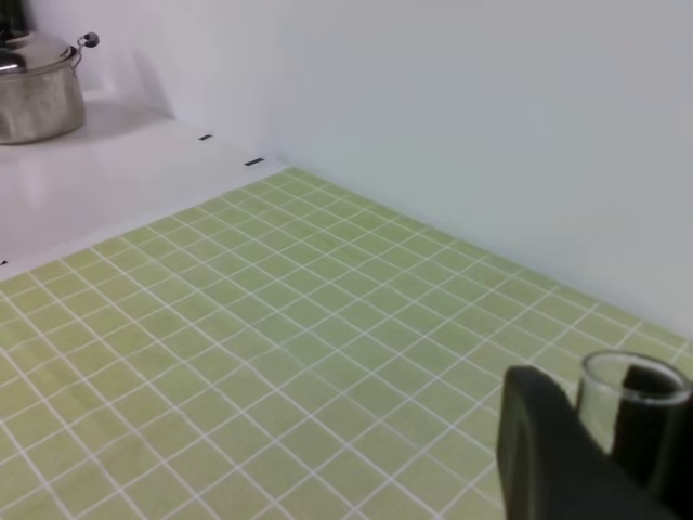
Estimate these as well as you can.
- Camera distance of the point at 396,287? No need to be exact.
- 74cm
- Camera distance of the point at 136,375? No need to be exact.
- 62cm
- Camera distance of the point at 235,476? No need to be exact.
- 52cm
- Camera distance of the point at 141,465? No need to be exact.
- 53cm
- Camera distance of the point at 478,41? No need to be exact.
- 70cm
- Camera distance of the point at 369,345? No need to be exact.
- 66cm
